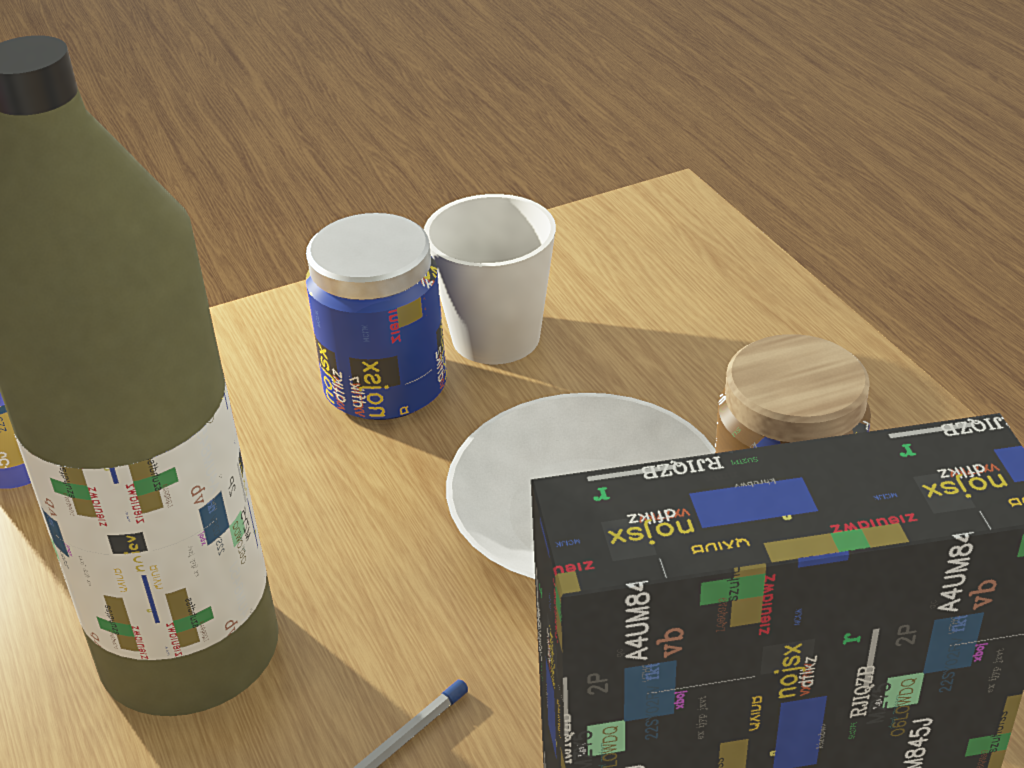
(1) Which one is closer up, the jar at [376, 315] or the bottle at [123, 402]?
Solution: bottle
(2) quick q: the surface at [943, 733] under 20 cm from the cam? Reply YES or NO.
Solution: NO
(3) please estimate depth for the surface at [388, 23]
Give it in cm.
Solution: 319.6
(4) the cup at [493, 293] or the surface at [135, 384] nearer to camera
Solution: surface at [135, 384]
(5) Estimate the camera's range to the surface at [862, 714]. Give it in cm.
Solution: 49.0
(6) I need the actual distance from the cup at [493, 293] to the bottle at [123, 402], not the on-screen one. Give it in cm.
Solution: 30.6
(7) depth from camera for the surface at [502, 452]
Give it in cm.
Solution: 76.7
